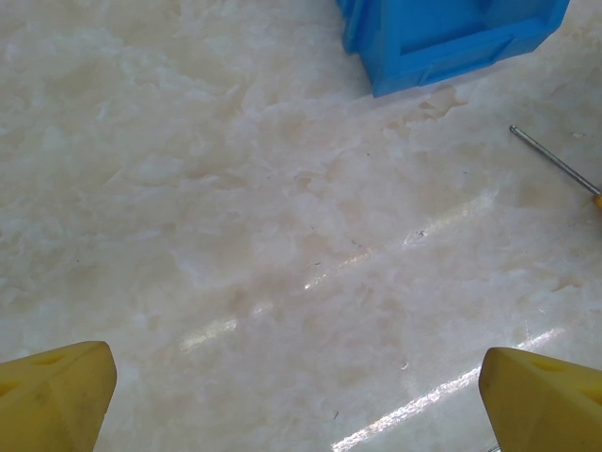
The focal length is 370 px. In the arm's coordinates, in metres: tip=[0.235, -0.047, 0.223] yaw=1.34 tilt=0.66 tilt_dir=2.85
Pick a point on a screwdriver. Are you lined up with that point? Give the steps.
Screwdriver: at (525, 138)
Spot straight below the gripper: (286, 325)
Offset right in the image ~ 0.218 m
Offset up in the image ~ 0.165 m
Image right, in the arm's axes = (cos(yaw), sin(yaw)) = (cos(1.34), sin(1.34)) = (0.229, 0.973)
Image up, in the arm's axes = (-sin(yaw), cos(yaw)) = (-0.973, 0.229)
Move = offset right * image right + offset up * image up = 0.218 * (0.229, 0.973) + 0.165 * (-0.973, 0.229) = (-0.111, 0.250) m
New position = tip + move = (0.235, -0.047) + (-0.111, 0.250) = (0.124, 0.203) m
Length of the move = sqrt((-0.111)**2 + 0.250**2) = 0.274 m
Lined up (within 0.02 m)? 0.274 >= 0.02, so no
